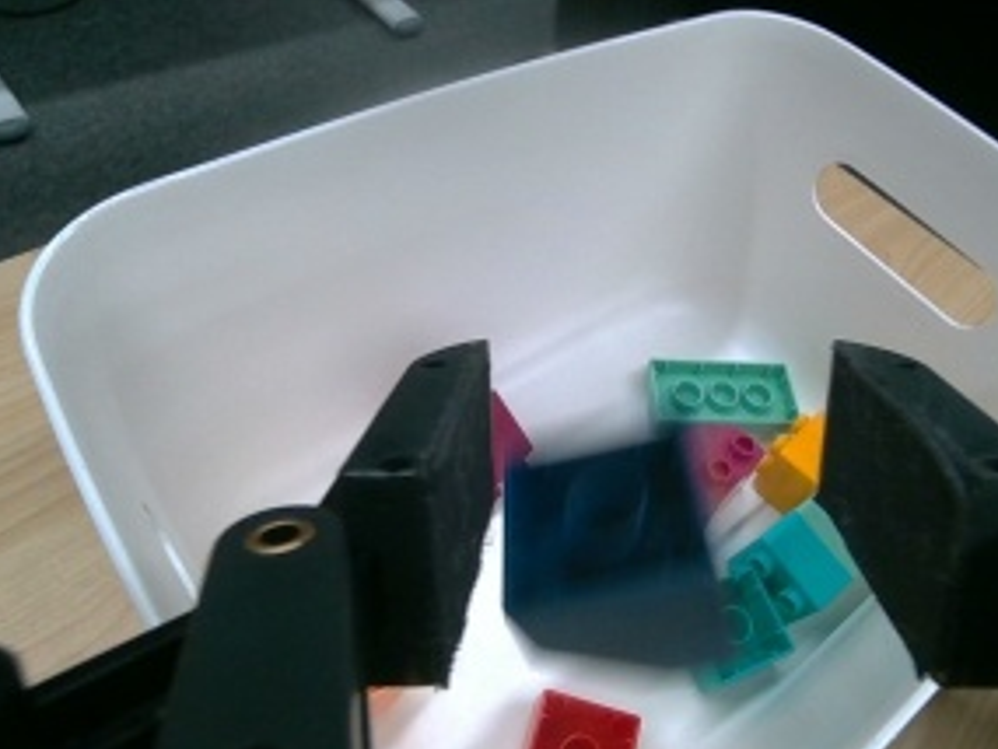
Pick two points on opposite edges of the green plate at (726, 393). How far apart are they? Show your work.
True size ≈ 6.4 cm
Opposite edges: (648, 390), (791, 397)
Size in pixels = √((791 - 648)² + (397 - 390)²) = 143 px
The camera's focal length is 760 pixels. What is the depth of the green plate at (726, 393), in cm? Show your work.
Distance from the camera = focal length × true size / size in pixels = 760 × 6.4 / 143 = 34.0 cm
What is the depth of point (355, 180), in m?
0.207
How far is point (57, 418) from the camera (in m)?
0.134
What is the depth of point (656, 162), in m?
0.299
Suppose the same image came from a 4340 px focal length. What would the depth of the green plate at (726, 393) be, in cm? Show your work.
Distance from the camera = focal length × true size / size in pixels = 4340 × 6.4 / 143 = 194.2 cm
